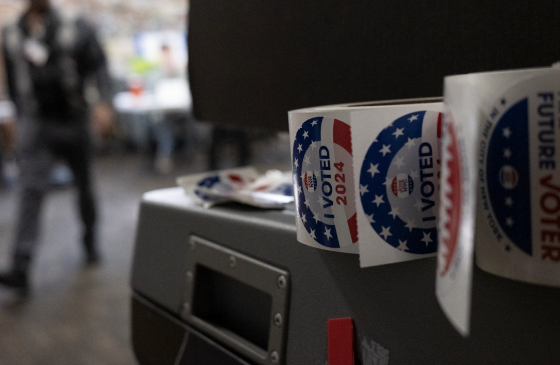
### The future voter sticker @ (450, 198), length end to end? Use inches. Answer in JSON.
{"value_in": 2.0}

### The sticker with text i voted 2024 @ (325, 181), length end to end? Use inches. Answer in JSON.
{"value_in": 2.0}

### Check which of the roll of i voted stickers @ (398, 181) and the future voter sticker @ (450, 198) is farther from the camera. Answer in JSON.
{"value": "roll of i voted stickers"}

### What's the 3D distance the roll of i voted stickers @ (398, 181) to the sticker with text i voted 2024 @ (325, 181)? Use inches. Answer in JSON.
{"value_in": 1.2}

